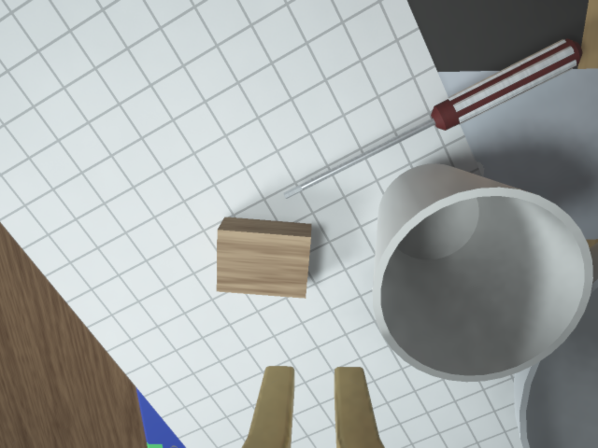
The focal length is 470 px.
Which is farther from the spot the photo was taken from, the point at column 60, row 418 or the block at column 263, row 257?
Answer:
The point at column 60, row 418.
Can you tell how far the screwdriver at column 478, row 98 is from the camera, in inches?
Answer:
8.4in.
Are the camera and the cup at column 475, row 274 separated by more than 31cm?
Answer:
Nope.
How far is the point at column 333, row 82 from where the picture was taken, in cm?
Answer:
22.9cm.
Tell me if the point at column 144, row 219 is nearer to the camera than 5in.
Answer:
Nope.
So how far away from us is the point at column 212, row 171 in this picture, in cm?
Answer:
24.7cm.
